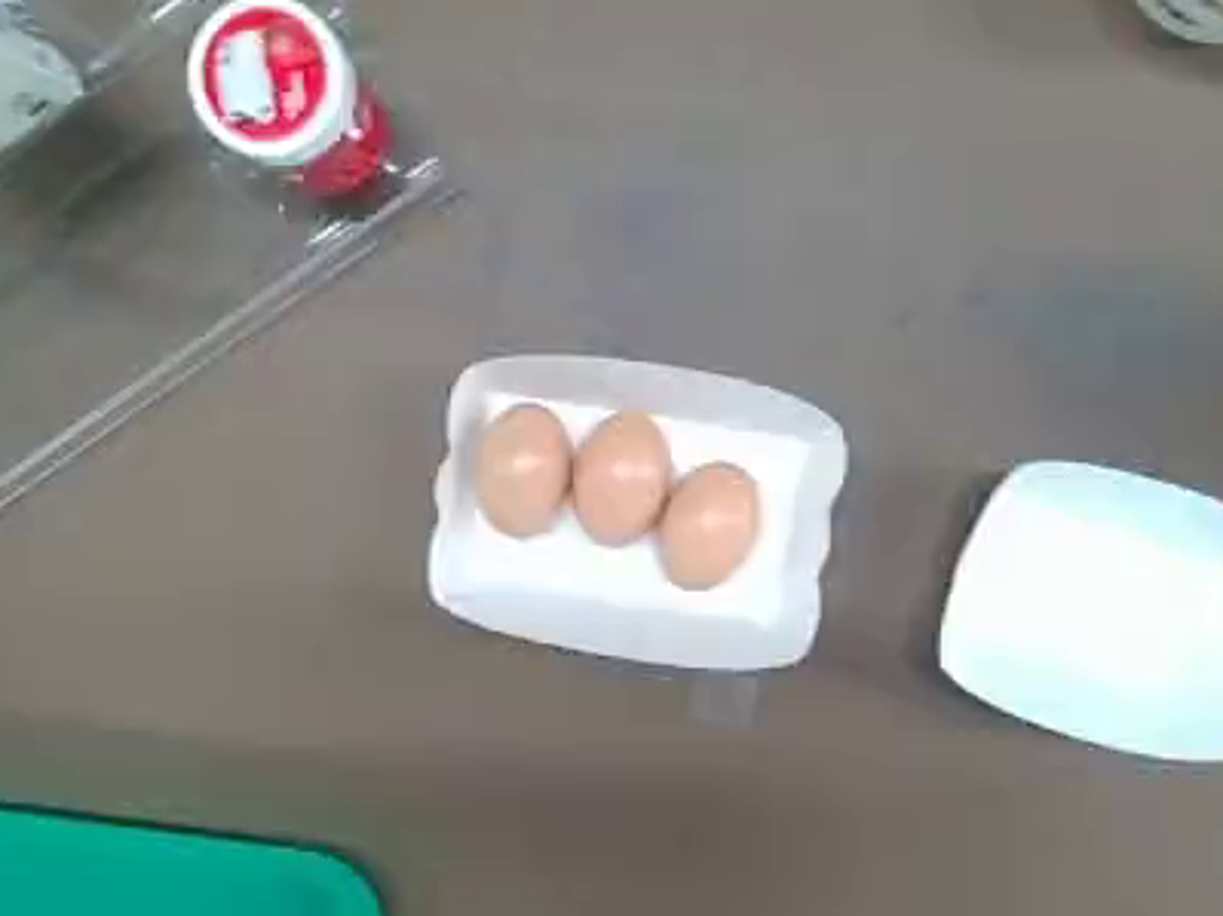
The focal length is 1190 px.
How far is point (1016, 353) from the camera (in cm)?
53.0
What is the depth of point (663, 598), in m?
0.54
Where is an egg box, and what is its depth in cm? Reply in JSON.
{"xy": [645, 513], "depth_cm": 51.6}
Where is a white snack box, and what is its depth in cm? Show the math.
Location: (1123, 614)
Edge pixels: (1079, 740), (1165, 481)
Size in the image = sqrt((1165 - 1079)^2 + (740 - 481)^2) = 273 px
Real size ≈ 12.0 cm
Depth = focal length * real size / size in the image = 1190 * 12.0 / 273 = 52.3 cm
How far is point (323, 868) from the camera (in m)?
0.55
